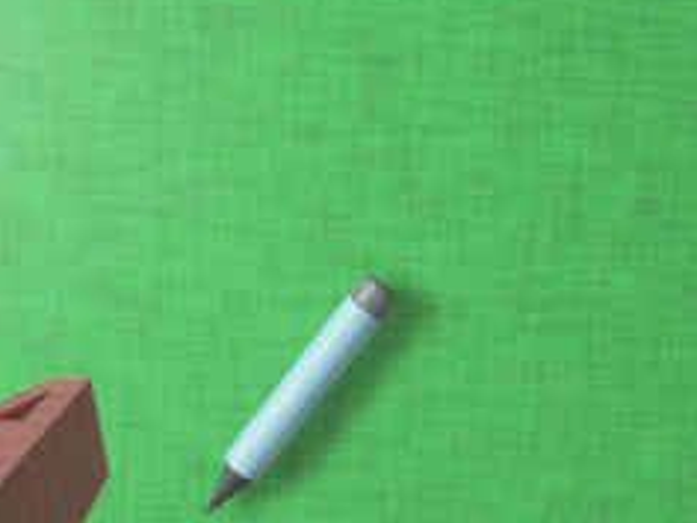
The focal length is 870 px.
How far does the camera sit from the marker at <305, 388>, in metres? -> 0.258 m
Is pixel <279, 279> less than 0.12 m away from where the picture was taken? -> no
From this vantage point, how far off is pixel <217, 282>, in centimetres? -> 26.9 cm
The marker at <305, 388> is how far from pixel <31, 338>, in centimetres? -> 8.6 cm
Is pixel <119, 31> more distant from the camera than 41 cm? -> no
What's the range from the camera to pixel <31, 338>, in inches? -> 10.8 in
